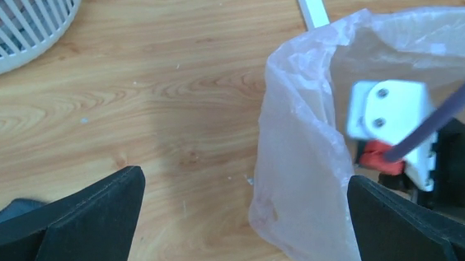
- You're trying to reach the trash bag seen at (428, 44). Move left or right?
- right
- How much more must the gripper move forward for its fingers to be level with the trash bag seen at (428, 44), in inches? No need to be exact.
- 6 in
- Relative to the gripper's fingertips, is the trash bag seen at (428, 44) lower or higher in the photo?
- higher
